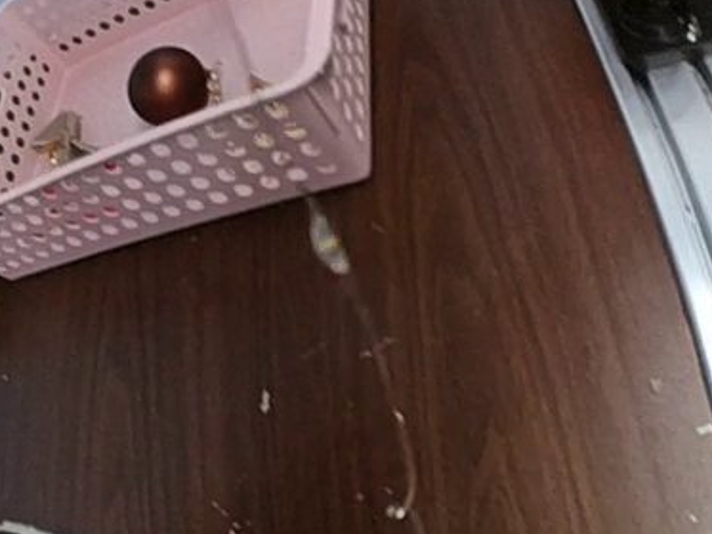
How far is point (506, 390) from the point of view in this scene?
0.790 ft

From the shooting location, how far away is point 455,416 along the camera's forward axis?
0.803ft

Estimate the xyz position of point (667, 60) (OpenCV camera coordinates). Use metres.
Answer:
(0.143, -0.098, 0.265)

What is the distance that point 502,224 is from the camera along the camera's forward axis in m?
0.27

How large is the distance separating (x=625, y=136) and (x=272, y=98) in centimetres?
15.3

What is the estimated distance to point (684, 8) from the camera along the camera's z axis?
26.2 cm

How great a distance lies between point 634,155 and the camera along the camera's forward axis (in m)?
0.26

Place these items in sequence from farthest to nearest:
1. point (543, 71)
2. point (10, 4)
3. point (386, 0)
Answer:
point (10, 4) > point (386, 0) > point (543, 71)

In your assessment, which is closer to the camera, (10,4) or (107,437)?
(107,437)

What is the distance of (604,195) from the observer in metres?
0.26

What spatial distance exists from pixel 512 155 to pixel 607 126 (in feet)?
0.15

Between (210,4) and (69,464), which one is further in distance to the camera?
(210,4)

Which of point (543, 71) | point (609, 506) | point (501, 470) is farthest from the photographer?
point (543, 71)

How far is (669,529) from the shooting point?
0.19m

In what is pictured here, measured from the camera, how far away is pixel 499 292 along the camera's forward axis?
0.26m

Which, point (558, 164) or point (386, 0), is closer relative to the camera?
point (558, 164)

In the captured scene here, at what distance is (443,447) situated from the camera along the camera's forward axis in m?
0.24

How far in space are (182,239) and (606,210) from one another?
0.22 meters

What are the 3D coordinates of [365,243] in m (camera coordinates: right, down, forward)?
(0.004, -0.011, 0.295)

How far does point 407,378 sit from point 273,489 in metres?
0.07

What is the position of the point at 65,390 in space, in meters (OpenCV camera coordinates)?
(-0.166, 0.068, 0.338)

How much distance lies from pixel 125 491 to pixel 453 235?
7.97 inches

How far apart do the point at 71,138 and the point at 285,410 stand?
0.26 metres
